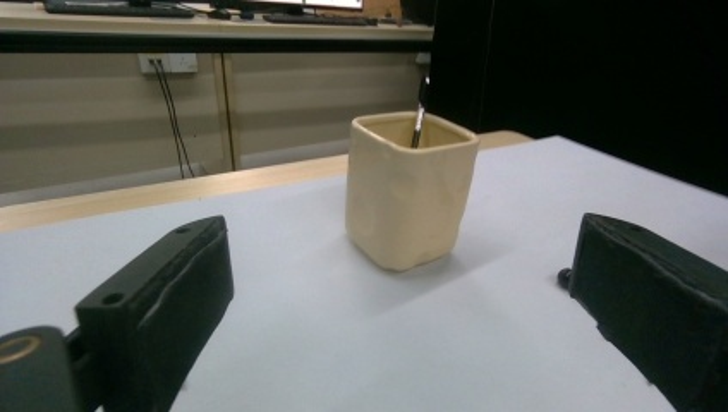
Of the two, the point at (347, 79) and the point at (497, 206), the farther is the point at (347, 79).
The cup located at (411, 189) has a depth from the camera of 26 centimeters.
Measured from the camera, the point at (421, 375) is 22 centimeters away.
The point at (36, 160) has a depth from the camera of 113 centimeters.
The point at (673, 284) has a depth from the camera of 7 centimeters.
